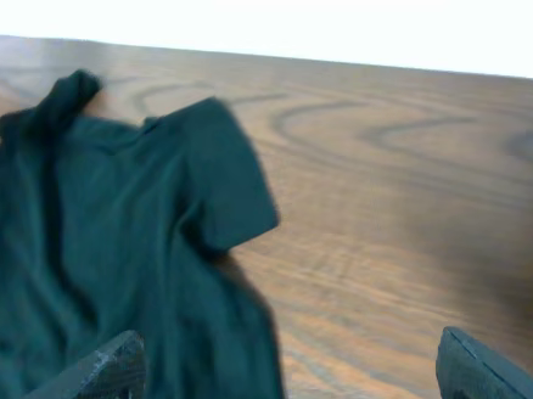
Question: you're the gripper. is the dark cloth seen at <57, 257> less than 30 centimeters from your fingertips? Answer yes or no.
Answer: no

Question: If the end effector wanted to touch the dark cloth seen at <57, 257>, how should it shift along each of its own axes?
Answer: 24.8 centimeters left; 14.1 centimeters down; 28.9 centimeters forward

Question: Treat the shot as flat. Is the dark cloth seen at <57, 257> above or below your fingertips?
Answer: above

